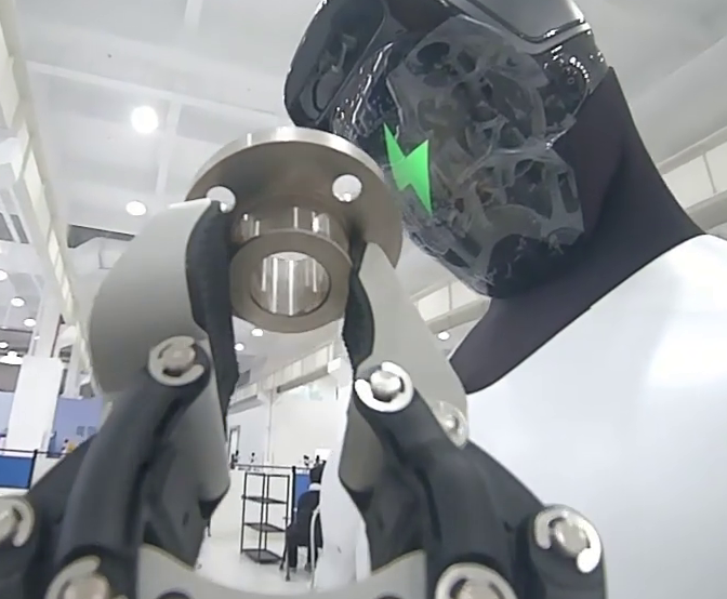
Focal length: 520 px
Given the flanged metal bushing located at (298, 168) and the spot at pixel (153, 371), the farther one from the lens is the flanged metal bushing located at (298, 168).
